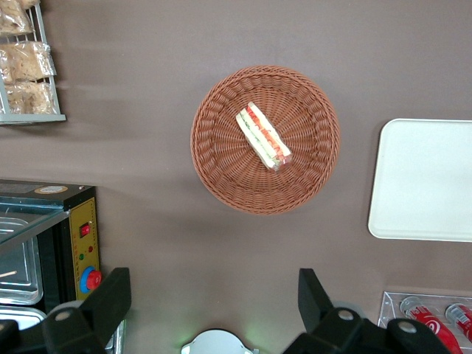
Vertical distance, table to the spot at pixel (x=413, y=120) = 0 inches
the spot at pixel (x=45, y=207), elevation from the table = 5 inches
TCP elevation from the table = 19 inches
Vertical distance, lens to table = 24 inches
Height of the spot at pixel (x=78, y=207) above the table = 3 inches
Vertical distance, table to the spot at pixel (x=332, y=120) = 2 inches
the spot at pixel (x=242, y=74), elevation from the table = 2 inches
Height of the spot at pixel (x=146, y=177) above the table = 0 inches
